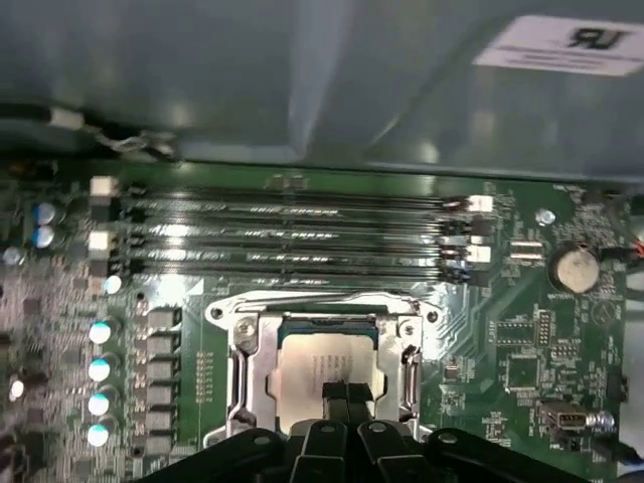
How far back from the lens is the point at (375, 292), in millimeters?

Close to 176 mm.

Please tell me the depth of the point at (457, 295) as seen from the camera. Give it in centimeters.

Roughly 18.2 cm from the viewpoint.

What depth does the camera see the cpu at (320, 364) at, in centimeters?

Roughly 16.8 cm from the viewpoint.

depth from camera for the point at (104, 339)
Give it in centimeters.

Close to 16.0 cm.

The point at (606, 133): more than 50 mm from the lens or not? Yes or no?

yes

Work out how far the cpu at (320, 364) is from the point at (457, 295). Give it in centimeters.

About 7.0 cm, straight-line.

